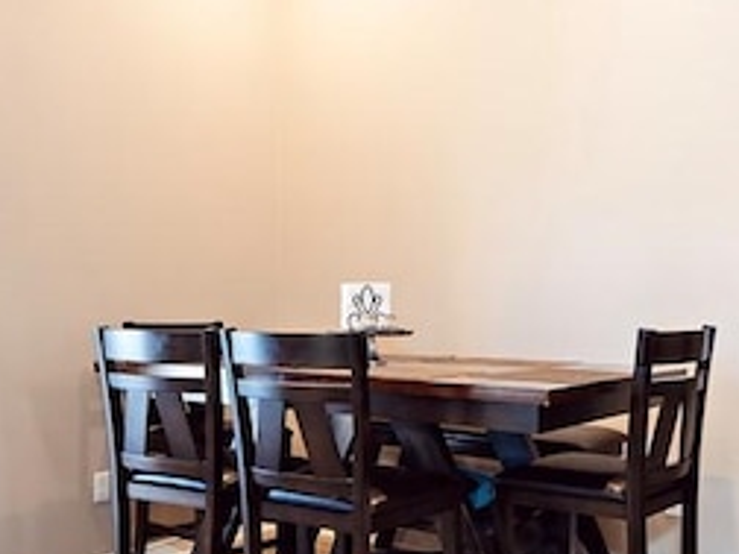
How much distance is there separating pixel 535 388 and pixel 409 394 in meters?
0.33

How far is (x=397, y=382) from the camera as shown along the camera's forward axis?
225 centimetres

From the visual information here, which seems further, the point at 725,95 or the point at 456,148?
the point at 456,148

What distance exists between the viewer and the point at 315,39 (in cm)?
430

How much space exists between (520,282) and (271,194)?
132 cm

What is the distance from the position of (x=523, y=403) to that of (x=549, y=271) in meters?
1.57

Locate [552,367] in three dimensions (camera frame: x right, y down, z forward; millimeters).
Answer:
(549, 274, 2756)

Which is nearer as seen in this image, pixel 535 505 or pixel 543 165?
pixel 535 505

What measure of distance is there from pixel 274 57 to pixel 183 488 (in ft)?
7.98

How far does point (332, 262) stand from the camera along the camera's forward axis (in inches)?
166

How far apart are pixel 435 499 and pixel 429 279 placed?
1.68 meters

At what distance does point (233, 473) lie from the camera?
2817mm

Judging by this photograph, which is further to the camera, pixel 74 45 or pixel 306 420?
pixel 74 45

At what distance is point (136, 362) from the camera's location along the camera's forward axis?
100 inches

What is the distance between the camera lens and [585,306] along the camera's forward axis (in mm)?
3461

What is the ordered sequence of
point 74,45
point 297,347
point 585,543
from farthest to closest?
point 74,45 > point 585,543 > point 297,347

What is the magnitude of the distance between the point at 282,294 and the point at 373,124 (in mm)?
880

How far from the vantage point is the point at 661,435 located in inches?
94.8

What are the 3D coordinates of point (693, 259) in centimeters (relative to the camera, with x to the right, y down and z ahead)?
(113, -6, 321)

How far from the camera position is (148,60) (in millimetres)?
3831

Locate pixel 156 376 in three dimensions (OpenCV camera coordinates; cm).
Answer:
(-55, 27, 249)

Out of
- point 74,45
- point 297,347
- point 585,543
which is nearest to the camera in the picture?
point 297,347

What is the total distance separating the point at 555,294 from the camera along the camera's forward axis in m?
3.54
